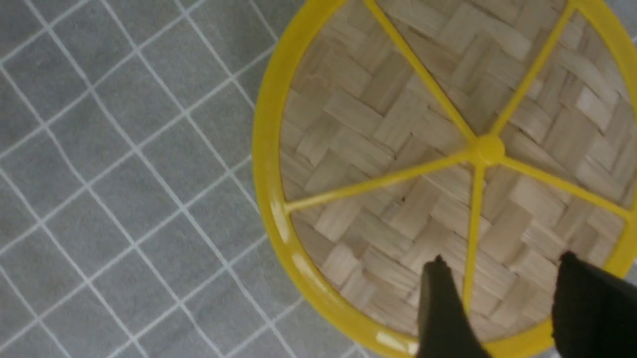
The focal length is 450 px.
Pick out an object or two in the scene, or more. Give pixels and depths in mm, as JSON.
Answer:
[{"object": "lid", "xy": [398, 148], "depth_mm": 233}]

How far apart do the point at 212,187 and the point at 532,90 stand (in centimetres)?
20.2

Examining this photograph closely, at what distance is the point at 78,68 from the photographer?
0.299 metres

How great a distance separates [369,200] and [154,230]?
0.158 m

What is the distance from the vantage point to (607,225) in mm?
235

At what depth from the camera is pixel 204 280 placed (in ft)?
1.013

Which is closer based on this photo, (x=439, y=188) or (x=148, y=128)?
(x=439, y=188)

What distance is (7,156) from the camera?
299 millimetres

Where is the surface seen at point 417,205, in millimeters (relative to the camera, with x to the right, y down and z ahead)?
(51, 12, 231)

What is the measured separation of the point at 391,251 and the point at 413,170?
0.043 m

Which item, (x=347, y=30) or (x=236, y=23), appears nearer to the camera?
(x=347, y=30)

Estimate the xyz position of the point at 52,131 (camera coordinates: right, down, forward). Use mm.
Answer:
(-176, -34, 300)

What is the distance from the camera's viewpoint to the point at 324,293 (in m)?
0.234

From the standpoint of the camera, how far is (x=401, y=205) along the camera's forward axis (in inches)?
9.09

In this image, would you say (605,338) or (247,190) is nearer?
(605,338)

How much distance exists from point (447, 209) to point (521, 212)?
0.038 meters

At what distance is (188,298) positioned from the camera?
30.9 centimetres

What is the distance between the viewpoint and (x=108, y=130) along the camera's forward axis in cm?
30.1
